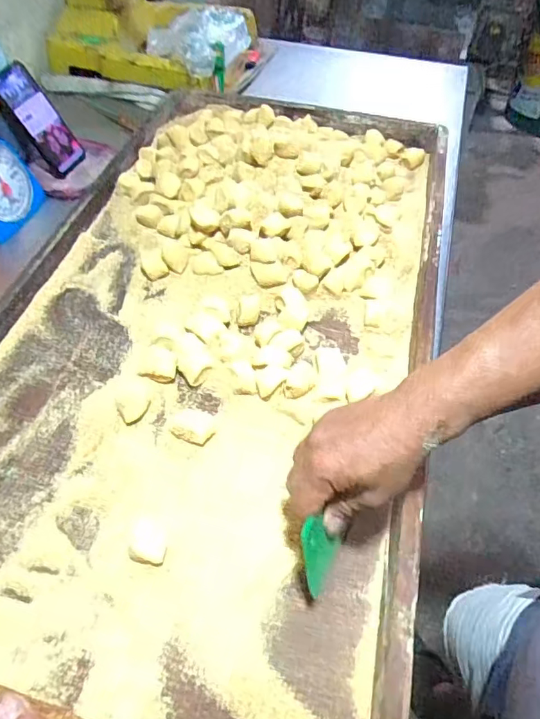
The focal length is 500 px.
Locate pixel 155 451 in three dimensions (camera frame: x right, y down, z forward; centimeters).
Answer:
(-12.1, 9.8, 54.0)

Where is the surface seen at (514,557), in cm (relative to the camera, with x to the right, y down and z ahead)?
(61.0, 49.1, 126.1)

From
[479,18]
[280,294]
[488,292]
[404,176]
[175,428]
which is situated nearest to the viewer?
[175,428]

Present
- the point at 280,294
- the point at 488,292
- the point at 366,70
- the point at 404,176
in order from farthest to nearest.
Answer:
1. the point at 488,292
2. the point at 366,70
3. the point at 404,176
4. the point at 280,294

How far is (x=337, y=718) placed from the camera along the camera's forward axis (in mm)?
407

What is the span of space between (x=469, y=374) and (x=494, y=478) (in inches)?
43.38

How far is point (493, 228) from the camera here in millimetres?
2001

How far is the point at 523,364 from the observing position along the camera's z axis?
1.169 ft

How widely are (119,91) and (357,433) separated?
941 millimetres

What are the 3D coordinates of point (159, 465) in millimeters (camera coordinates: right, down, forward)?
(-115, 110, 529)

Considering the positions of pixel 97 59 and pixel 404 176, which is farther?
pixel 97 59

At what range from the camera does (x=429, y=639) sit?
110.7 centimetres

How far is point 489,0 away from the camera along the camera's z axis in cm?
191.8

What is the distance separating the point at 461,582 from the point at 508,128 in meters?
2.216

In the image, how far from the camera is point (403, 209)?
766 mm

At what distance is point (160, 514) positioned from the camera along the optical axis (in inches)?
19.66

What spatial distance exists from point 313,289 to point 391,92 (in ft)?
2.812

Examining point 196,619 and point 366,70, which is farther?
point 366,70

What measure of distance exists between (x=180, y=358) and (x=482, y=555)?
105.2cm

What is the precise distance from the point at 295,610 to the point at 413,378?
0.231 metres

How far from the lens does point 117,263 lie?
0.713 meters

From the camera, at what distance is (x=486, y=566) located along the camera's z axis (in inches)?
49.14

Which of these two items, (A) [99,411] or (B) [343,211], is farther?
(B) [343,211]
